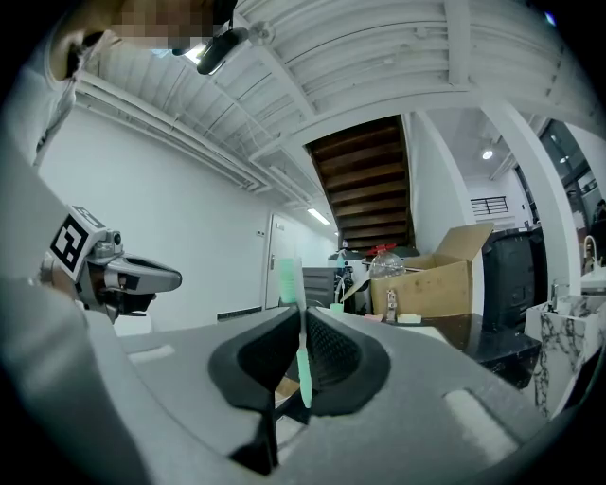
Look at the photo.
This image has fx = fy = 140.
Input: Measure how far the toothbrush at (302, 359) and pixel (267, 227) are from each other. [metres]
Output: Roughly 2.79 meters in a straight line.
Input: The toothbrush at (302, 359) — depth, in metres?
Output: Close to 0.11 meters.
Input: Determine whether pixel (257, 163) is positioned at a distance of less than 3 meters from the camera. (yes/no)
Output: yes
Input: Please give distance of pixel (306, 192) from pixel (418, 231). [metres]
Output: Straight line: 2.05 meters.
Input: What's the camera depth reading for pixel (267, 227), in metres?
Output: Maybe 2.79 meters.
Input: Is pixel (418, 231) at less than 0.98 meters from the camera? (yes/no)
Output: no
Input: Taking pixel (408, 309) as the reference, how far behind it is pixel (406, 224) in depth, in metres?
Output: I'd say 1.40 meters.
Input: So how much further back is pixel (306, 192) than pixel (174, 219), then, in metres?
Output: by 1.15 meters
